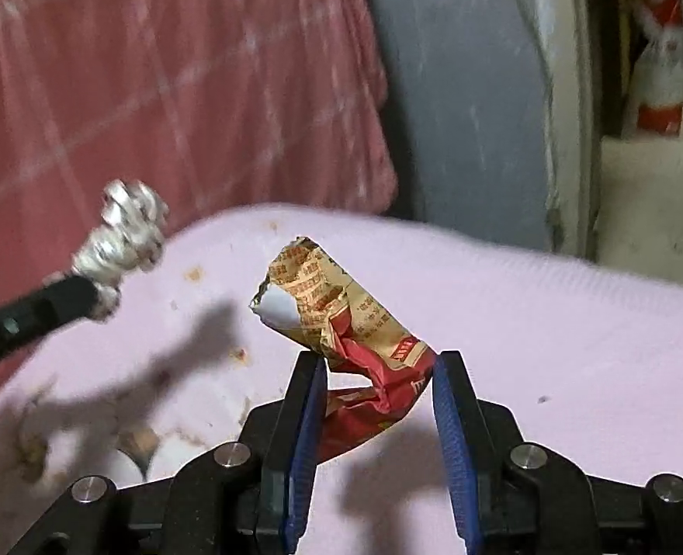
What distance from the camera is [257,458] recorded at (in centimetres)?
8.3

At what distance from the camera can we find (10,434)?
0.216 meters

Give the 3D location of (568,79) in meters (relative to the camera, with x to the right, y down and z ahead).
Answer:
(0.281, -0.243, 0.508)

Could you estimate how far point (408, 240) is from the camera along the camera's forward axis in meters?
0.273

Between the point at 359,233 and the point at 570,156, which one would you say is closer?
the point at 359,233

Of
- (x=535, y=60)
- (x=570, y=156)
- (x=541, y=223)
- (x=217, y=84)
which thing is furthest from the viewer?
(x=541, y=223)

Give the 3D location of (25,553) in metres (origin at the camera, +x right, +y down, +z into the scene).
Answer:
(-0.050, 0.044, 0.053)

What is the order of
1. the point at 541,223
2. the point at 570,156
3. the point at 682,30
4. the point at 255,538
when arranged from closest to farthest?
the point at 255,538, the point at 570,156, the point at 541,223, the point at 682,30

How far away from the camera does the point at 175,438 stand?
20.2 centimetres

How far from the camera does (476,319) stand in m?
0.216

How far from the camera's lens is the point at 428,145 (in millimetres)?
678

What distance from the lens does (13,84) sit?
24.4 centimetres

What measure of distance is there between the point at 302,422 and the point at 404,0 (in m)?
0.597

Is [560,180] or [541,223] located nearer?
[560,180]

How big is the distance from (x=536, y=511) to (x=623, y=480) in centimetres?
9.6

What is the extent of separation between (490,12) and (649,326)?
471 mm

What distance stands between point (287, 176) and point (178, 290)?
240 mm

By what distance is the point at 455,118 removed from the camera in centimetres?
62.3

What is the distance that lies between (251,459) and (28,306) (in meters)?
0.131

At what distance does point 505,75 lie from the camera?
54.2cm

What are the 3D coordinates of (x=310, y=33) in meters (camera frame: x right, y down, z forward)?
(-0.036, -0.253, 0.453)

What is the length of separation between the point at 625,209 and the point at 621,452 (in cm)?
104.8

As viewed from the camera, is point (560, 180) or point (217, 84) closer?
point (217, 84)
